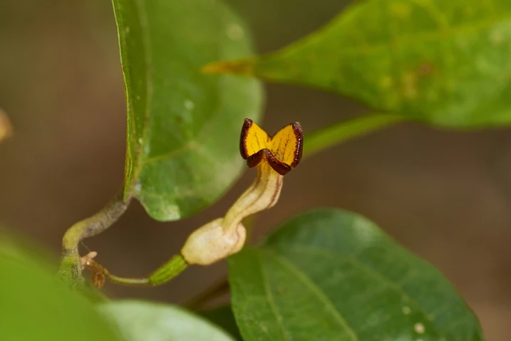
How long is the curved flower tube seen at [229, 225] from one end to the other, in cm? 3.8 cm
